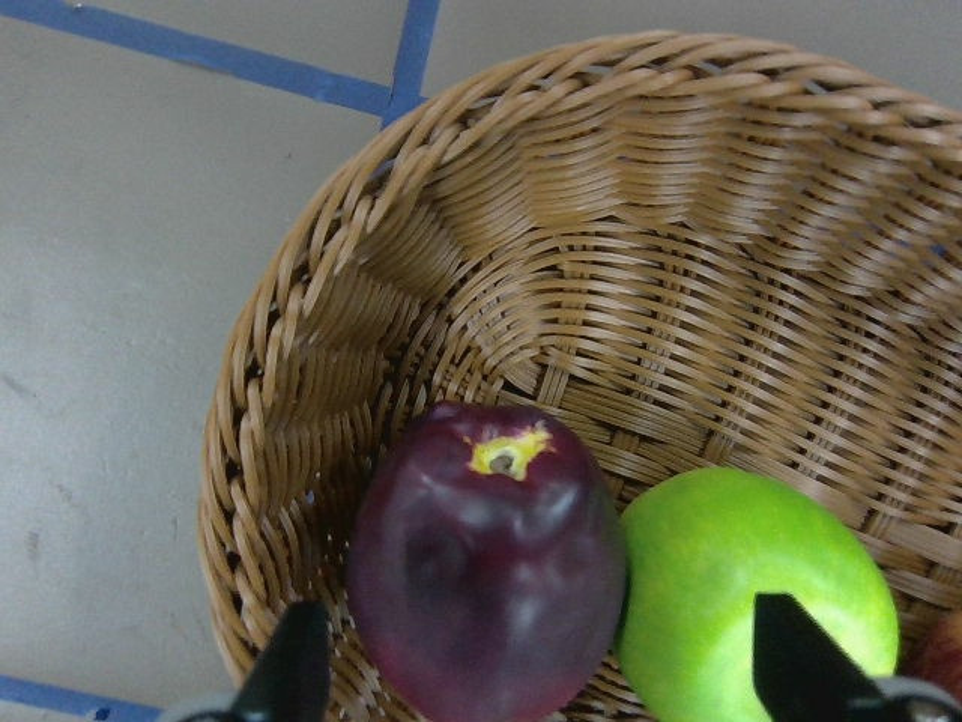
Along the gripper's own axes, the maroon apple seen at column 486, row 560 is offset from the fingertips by 1.1 cm to the left, 0.9 cm up and 0.8 cm forward.
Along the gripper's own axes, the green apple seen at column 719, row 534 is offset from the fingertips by 5.0 cm to the right, 0.9 cm up and 2.5 cm forward.
